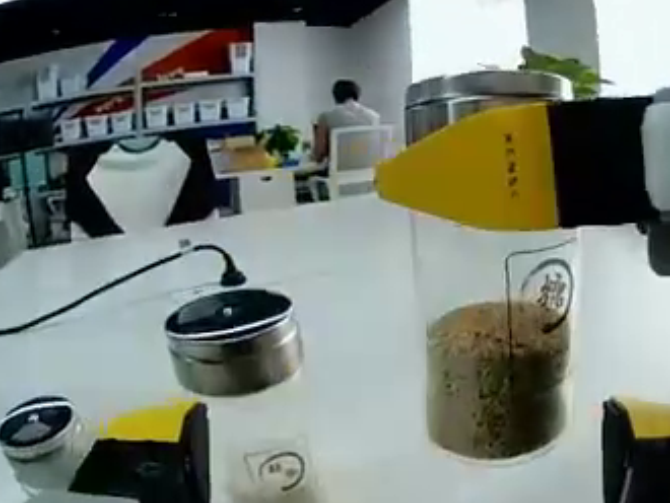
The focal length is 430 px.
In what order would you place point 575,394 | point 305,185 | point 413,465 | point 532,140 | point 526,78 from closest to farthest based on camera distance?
point 532,140 → point 526,78 → point 413,465 → point 575,394 → point 305,185

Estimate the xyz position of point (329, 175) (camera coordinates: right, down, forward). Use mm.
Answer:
(-38, -496, 2774)

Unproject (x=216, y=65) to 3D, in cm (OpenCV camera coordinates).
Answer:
(-151.7, -219.3, 471.8)

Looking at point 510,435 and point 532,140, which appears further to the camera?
point 510,435

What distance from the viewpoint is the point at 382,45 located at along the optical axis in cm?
454.1

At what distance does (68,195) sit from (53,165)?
4.27 m

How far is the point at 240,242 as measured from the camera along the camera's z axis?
83.8 centimetres

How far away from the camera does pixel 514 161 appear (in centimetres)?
7.7

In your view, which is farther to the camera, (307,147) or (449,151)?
(307,147)

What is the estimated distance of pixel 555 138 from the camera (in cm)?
7.1

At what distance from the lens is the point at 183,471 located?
8.1 centimetres

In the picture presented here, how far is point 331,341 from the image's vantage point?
0.40 metres

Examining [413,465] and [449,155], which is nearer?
[449,155]

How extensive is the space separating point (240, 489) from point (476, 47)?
3713 millimetres

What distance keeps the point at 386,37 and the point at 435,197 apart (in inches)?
196.81

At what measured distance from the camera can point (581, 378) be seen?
0.27 meters

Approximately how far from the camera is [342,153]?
272.7 centimetres

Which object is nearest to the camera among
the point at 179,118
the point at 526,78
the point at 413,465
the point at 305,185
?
the point at 526,78

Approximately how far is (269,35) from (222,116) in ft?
3.91

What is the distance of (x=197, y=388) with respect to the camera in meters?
0.15

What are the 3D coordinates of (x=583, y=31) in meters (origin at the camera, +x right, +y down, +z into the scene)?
(1.501, -1.368, 2.060)

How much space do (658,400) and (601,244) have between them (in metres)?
0.42

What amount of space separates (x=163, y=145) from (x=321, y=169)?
1857 mm
